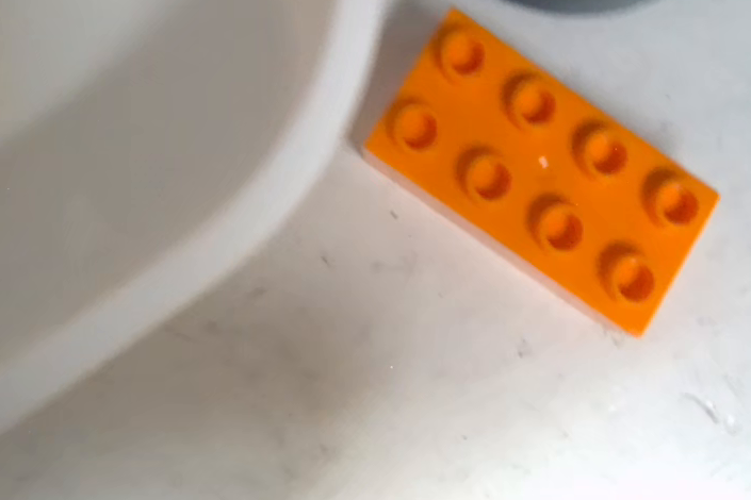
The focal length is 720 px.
Suppose the lens faces south horizontally: is the orange lego located at (506, 149) more to the west or east of the image centre?
Answer: west
Between saying the orange lego located at (506, 149) is on the photo's right and saying it is on the photo's left, which is accurate, the first or the second?
Answer: the first
